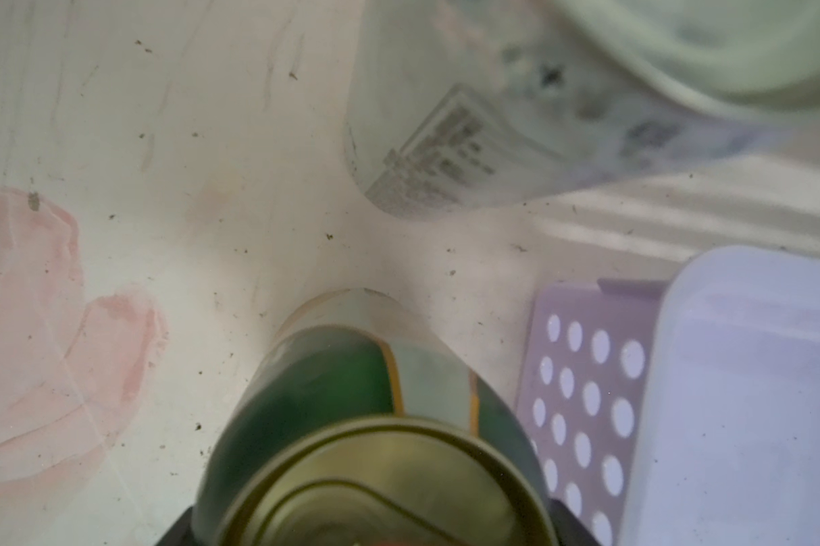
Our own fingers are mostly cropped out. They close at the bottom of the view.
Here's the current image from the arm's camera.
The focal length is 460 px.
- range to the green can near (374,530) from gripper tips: 1.3in
